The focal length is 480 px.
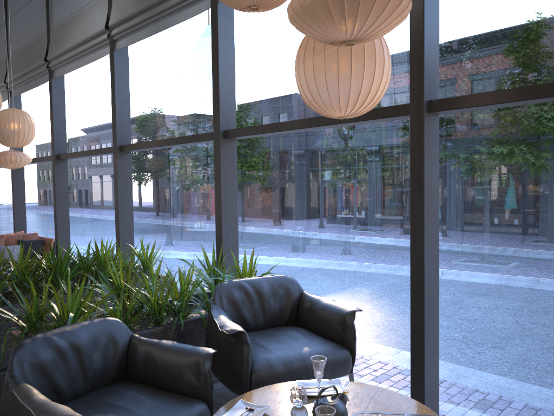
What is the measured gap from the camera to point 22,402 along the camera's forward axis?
212 centimetres

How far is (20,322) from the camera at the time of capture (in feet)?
10.7

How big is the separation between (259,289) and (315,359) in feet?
4.03

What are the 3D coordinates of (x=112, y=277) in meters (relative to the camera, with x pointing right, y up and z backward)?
(-1.26, -0.53, -3.67)

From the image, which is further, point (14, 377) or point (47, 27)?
point (47, 27)

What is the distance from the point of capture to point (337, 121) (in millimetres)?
3560

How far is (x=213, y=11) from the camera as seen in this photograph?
14.6 feet

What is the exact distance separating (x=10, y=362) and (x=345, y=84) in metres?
2.10

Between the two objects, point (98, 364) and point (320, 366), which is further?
point (98, 364)

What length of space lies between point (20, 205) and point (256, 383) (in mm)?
7786

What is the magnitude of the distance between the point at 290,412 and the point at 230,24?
3.54 meters

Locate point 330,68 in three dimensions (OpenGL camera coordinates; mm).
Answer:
(241, 624, -2148)

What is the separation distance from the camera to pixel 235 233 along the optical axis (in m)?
4.64

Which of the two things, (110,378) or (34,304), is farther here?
(34,304)

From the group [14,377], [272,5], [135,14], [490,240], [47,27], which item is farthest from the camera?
[47,27]

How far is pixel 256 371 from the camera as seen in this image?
2.89m

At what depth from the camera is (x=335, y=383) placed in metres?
2.60

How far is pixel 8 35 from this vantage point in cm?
878

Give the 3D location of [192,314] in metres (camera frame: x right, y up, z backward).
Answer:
(-0.71, -0.90, -4.03)

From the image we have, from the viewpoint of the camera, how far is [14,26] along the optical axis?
335 inches

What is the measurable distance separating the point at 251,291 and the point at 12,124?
3.93 meters

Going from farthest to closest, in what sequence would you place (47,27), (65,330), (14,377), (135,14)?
1. (47,27)
2. (135,14)
3. (65,330)
4. (14,377)

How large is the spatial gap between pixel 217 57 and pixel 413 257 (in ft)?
8.58
